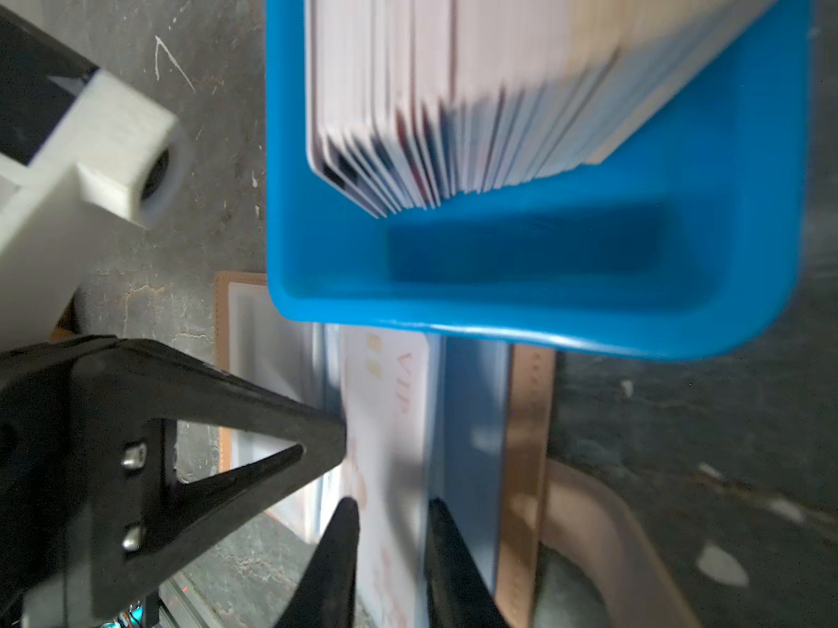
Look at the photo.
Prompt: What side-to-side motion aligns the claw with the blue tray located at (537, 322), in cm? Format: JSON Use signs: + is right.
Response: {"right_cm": 2}

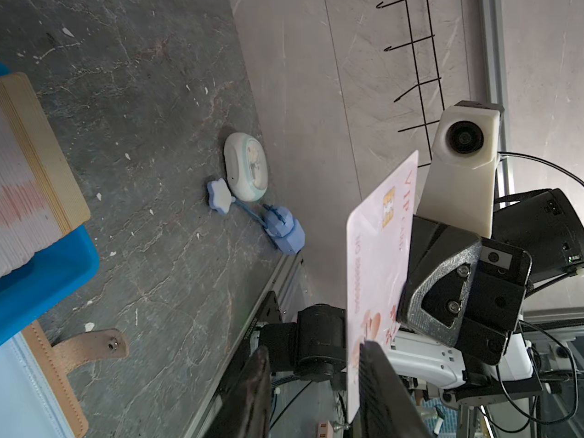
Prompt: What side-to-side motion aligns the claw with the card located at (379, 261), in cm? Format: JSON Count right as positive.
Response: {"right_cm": 2}

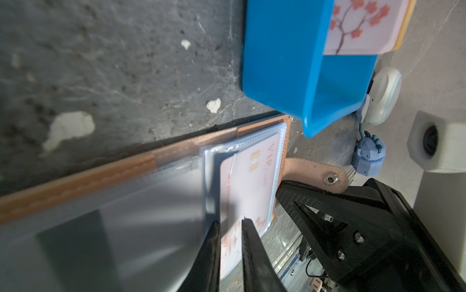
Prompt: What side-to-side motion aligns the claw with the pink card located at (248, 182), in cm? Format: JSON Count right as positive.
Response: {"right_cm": 1}

